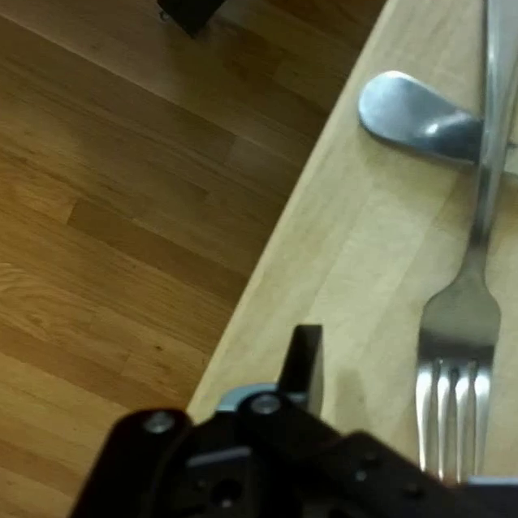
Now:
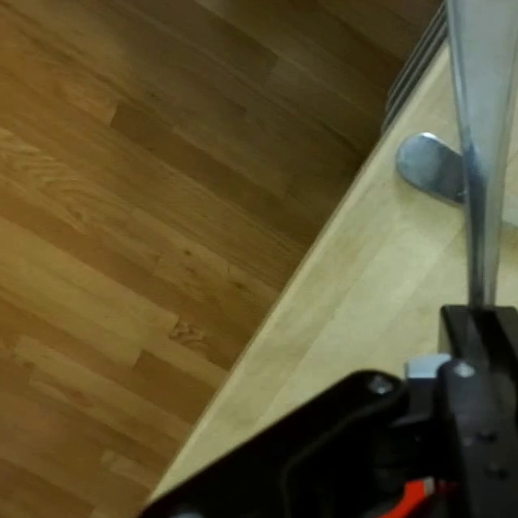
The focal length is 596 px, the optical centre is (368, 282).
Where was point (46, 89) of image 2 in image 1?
out of view
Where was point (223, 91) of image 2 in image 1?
[182, 176]
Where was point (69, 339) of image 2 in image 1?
[34, 459]
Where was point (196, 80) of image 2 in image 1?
[153, 169]
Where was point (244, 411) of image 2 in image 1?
hidden
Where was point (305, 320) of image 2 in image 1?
[267, 337]
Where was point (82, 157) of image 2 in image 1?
[39, 259]
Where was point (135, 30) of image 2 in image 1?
[87, 126]
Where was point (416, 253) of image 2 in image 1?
[397, 231]
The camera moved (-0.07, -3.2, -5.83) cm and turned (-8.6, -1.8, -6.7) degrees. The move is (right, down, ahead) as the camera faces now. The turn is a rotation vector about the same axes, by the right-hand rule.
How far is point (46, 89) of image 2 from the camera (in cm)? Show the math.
Same point in image 1: out of view, so can't triangulate
Estimated depth: about 112.2 cm
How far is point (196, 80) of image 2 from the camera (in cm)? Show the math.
Same point in image 1: (153, 169)
Lens distortion: small
Without the rotation = (153, 169) rotated by (8.6, 1.8, 6.7) degrees = (185, 50)
Disparity in y = 50 - 80 = -30 px
Pixels from centre = 50 - 282 = -232 px
Depth = (focal length * move down - pixels from centre * move ahead) / disparity = (596 * (-3.2) - (-232) * (-5.83)) / (-30) = (-1907.2 - 1352.56) / (-30) = -3259.76 / (-30) = 108.7 cm
